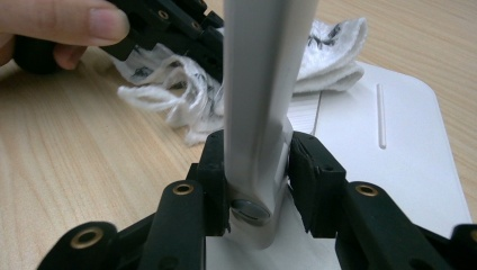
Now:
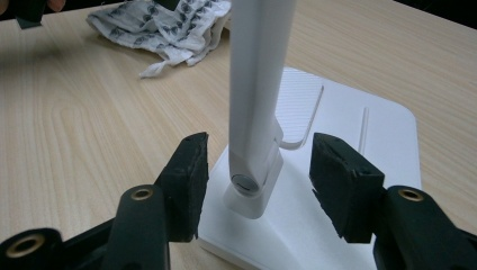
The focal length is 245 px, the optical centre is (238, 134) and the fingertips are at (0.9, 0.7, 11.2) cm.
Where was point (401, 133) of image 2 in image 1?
[424, 114]
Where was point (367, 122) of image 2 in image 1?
[383, 102]
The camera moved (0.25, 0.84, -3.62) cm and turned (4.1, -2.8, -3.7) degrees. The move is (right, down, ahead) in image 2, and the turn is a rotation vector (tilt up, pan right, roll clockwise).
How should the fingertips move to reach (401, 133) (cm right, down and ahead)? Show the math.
Match in image 1: (424, 114)
Lens distortion: small
Corrected for the turn = (424, 114) rotated by (-4.1, 2.8, 3.7) degrees = (444, 144)
Parallax in x = 444 - 401 = 43 px
Pixels from centre = 444 - 238 = 206 px
Depth = (focal length * move right - pixels from centre * move ahead) / parallax = (245 * 0.25 - 206 * (-3.62)) / 43 = (61.25 - (-745.72)) / 43 = 806.97 / 43 = 18.8 cm
Right of the camera = (x - centre x) * depth / focal length = (401 - 238) * 18.8 / 245 = 12.5 cm
Down from the camera = (y - centre y) * depth / focal length = (133 - 134) * 18.8 / 245 = -0.1 cm
Offset = (right, down, depth) - fingertips = (12.5, -0.1, 18.8) - (0.9, 0.7, 11.2) = (11.6, -0.8, 7.6) cm
If I closed now, would that point be between the fingertips? no
